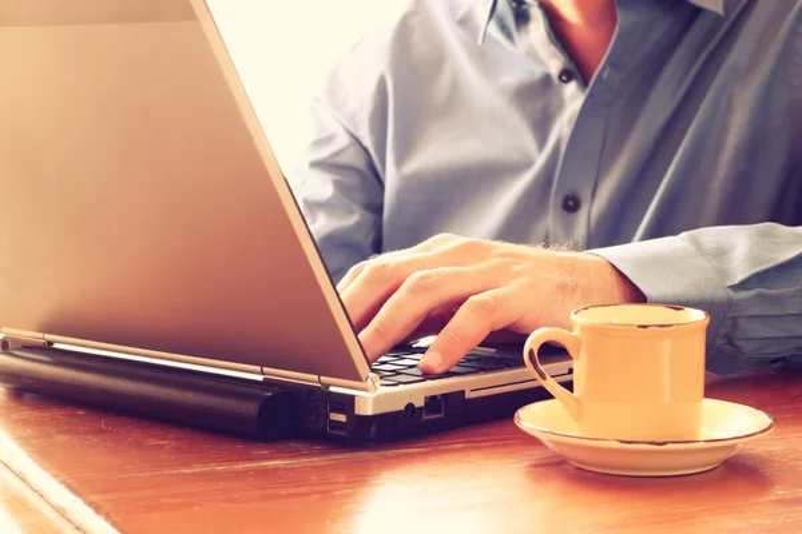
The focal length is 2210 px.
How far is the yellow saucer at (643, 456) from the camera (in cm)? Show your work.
Edge pixels: (517, 427), (773, 427)
Actual size ≈ 11.8 cm
Apparent size = 773 - 517 = 256 px
Depth = focal length * actual size / apparent size = 2210 * 11.8 / 256 = 101.9 cm
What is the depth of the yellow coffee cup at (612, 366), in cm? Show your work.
Edge pixels: (523, 360), (706, 360)
Actual size ≈ 8.5 cm
Apparent size = 706 - 523 = 183 px
Depth = focal length * actual size / apparent size = 2210 * 8.5 / 183 = 102.7 cm
